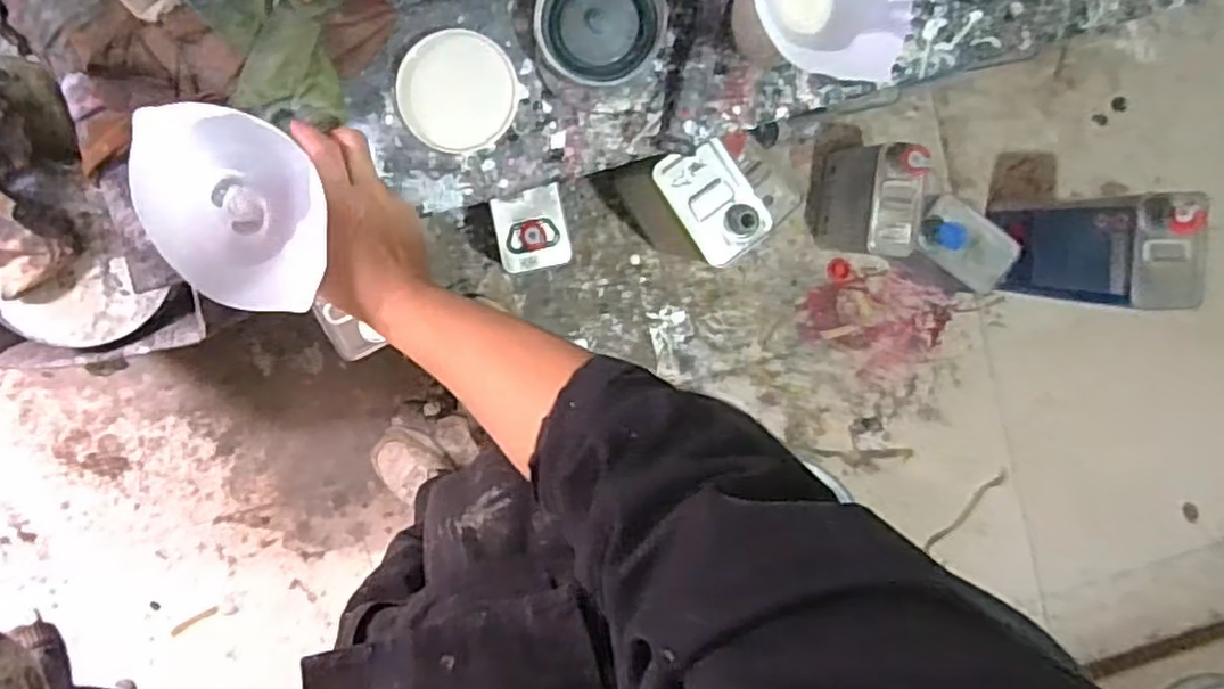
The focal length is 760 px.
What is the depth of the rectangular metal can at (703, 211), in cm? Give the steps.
Edge pixels: (658, 158), (732, 264)
Physical size ~ 19.7 cm
Size in pixels = sqrt((732 - 658)**2 + (264 - 158)**2) = 129 px
Depth = focal length * physical size / size in pixels = 760 * 19.7 / 129 = 116.1 cm
